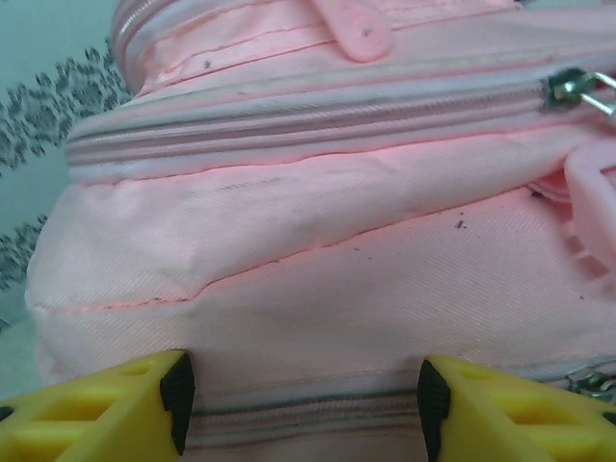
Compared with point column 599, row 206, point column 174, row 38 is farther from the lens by 2 centimeters.
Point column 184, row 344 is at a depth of 9 centimeters.
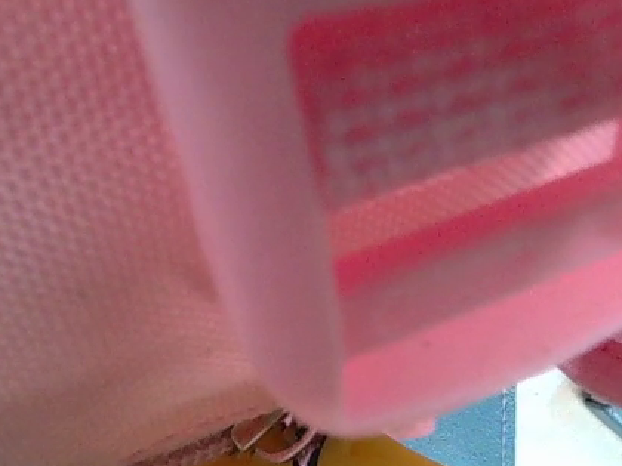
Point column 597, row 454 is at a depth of 16 centimeters.
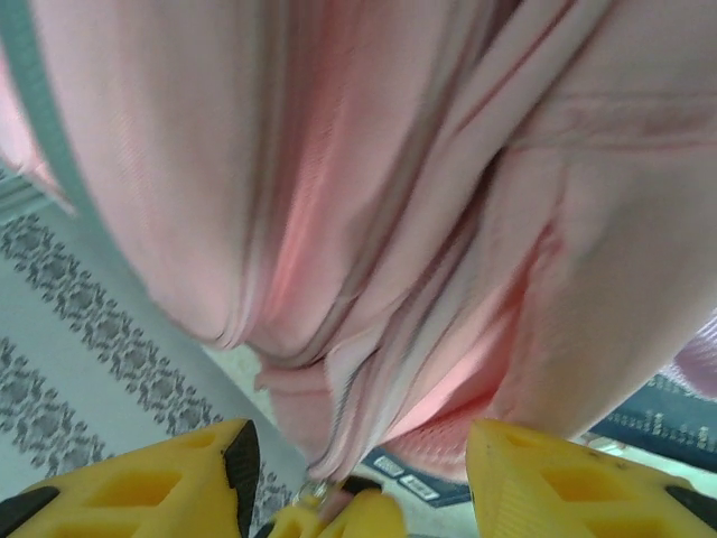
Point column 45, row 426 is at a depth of 57 centimeters.
